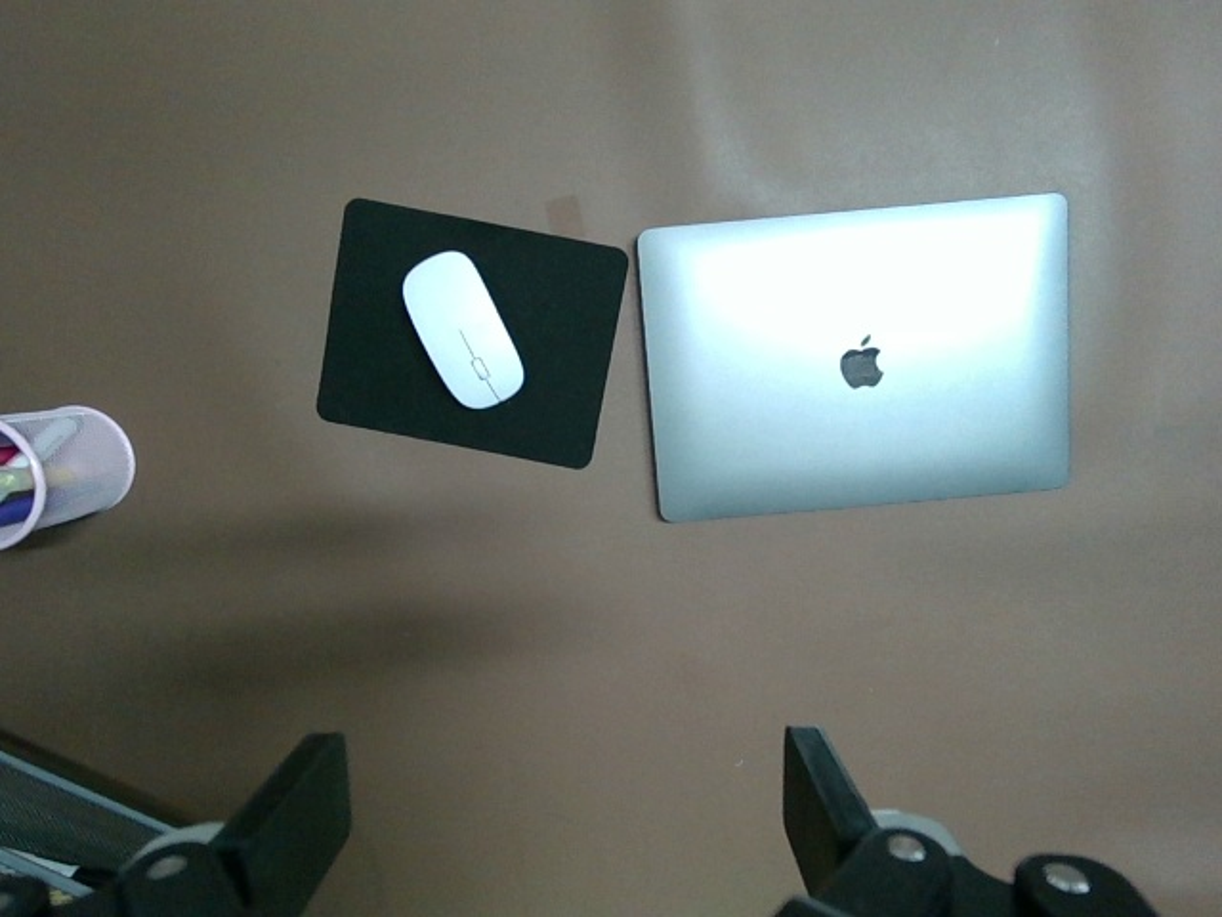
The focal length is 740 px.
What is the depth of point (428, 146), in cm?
51.9
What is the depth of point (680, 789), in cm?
58.7
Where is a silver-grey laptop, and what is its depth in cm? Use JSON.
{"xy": [863, 358], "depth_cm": 53.0}
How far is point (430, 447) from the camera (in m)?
0.550
